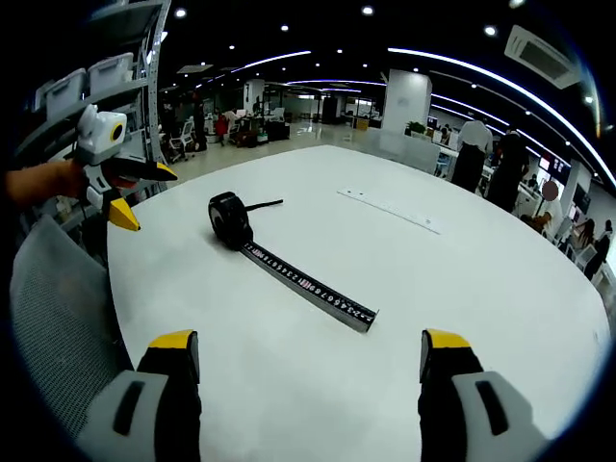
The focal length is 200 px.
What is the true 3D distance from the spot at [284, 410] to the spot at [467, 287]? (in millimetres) That's roughly 346 mm.
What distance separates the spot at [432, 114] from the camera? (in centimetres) 473.7 cm, roughly.
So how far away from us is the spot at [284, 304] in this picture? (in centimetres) 25.3 cm, roughly.
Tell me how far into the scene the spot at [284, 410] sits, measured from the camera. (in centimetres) Estimated at 14.3 cm.
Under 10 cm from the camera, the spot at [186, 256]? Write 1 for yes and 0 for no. 0
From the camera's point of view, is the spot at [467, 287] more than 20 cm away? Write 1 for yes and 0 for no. 1
